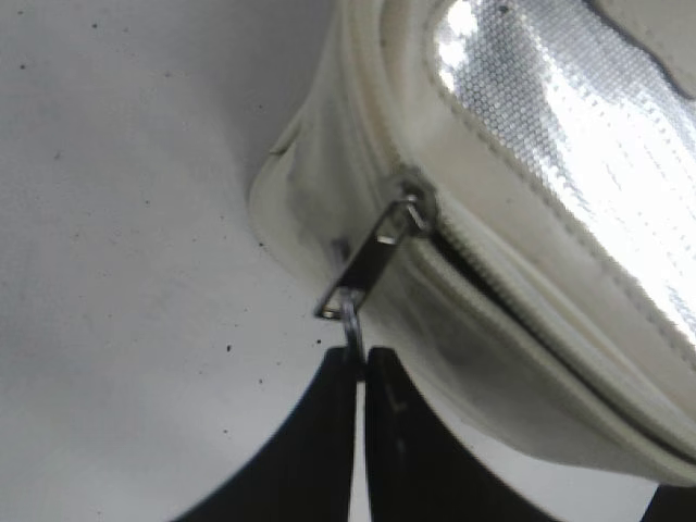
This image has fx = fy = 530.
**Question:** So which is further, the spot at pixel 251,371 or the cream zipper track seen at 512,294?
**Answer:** spot at pixel 251,371

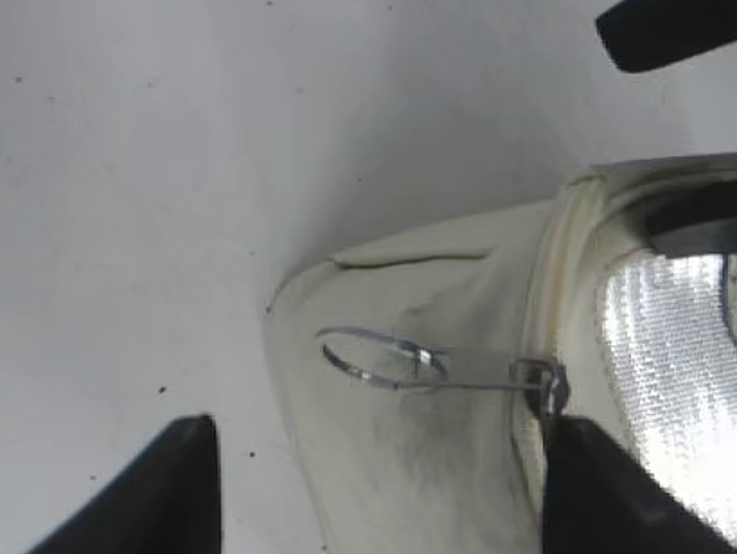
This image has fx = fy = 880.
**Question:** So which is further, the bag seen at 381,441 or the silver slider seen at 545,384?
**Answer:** bag

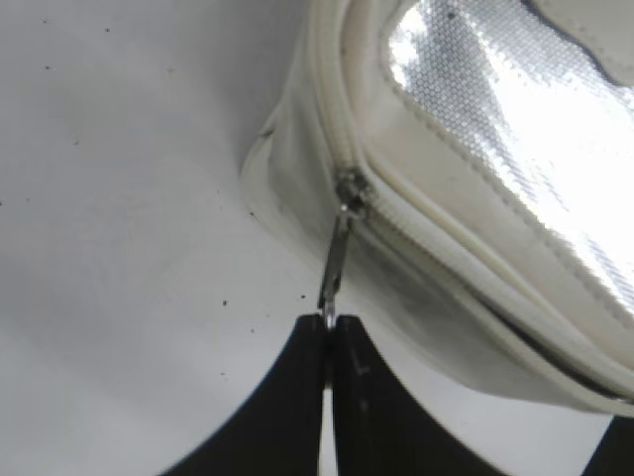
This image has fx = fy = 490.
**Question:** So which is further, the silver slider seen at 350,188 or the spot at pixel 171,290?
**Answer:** spot at pixel 171,290

